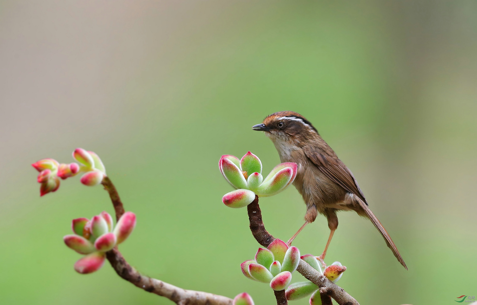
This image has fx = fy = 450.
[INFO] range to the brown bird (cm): 28
